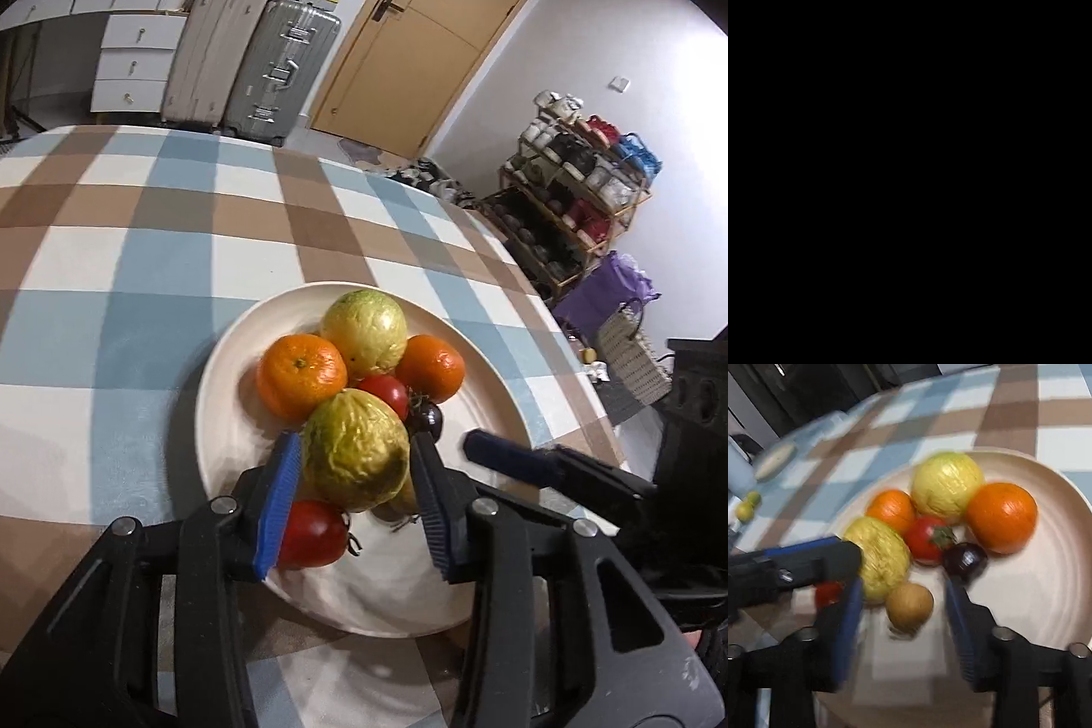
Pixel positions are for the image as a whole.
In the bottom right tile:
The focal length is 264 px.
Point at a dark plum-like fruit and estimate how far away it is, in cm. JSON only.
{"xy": [965, 561], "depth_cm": 14.3}
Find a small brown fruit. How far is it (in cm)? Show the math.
Location: (909, 606)
Edge pixels: (889, 594), (926, 623)
Span in pixels = √((926 − 889)² + (623 − 594)²) = 47 px
True span ≈ 2.6 cm
Depth = focal length × true span / span in pixels = 264 × 2.6 / 47 = 14.6 cm
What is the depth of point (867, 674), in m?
0.141
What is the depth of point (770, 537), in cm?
33.4
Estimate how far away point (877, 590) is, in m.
0.150
